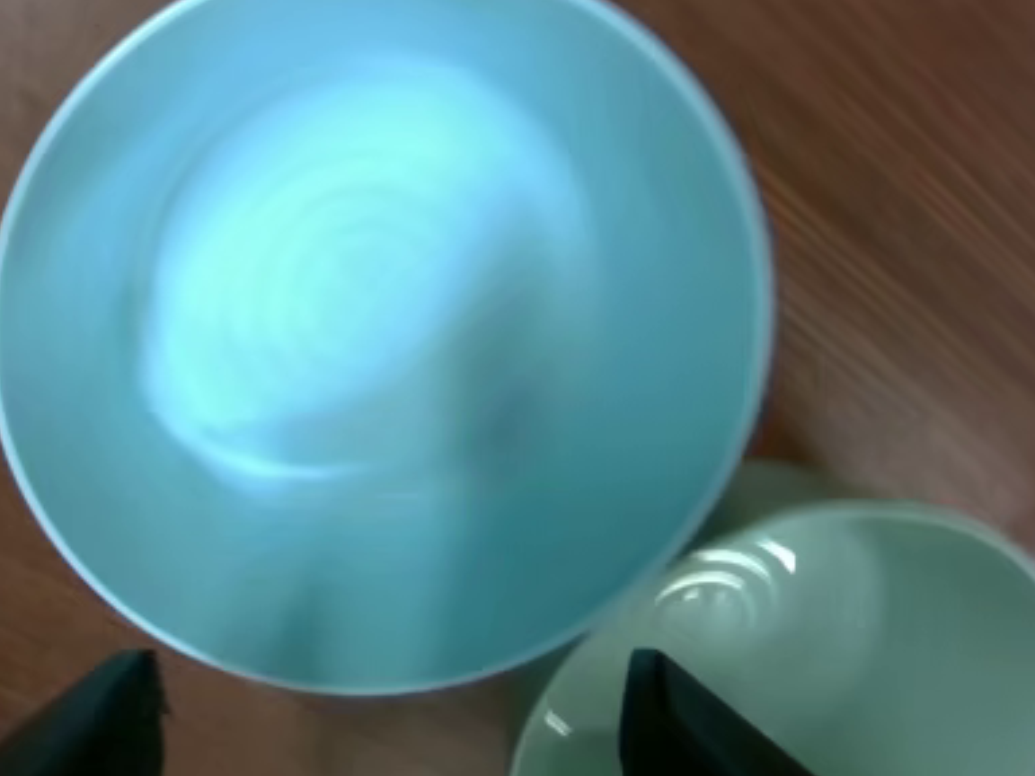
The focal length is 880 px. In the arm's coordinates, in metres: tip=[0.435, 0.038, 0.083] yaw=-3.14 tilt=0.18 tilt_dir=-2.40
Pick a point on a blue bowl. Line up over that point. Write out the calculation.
Blue bowl: pixel (381, 316)
Spot straight below the gripper: (335, 396)
Gap right in the picture: about 0.010 m
Gap up in the picture: about 0.016 m
Picture right, in the arm's axes = (cos(yaw), sin(yaw)) = (cos(-3.14), sin(-3.14)) = (-1.000, -0.002)
Picture up, in the arm's axes = (-sin(yaw), cos(yaw)) = (0.002, -1.000)
Move = gap right * picture right + gap up * picture up = 0.010 * (-1.000, -0.002) + 0.016 * (0.002, -1.000) = (-0.010, -0.016) m
Goal = tip + move = (0.435, 0.038) + (-0.010, -0.016) = (0.425, 0.022) m
Length of the move = sqrt((-0.010)^2 + (-0.016)^2) = 0.019 m
Lined up to begin with (within 0.02 m)? 0.019 < 0.02, so yes
